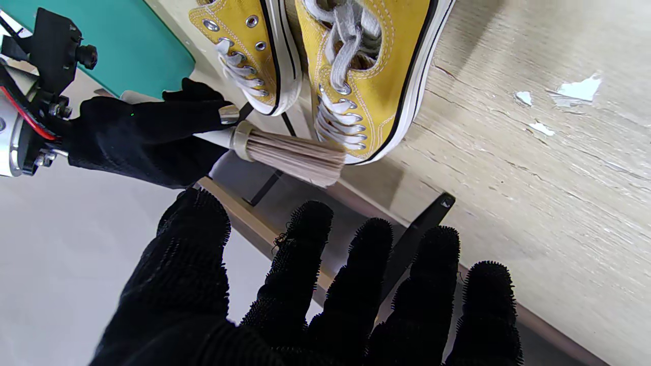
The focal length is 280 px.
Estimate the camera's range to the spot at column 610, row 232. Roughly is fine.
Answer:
Roughly 187mm
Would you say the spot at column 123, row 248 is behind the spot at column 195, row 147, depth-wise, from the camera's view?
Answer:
Yep
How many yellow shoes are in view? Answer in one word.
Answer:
Two
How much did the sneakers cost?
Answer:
The photo can't tell that.
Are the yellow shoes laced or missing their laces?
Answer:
The yellow shoes are laced.
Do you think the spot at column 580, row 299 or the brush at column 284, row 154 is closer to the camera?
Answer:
The brush at column 284, row 154
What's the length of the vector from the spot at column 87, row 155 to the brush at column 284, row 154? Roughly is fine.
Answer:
Roughly 146mm
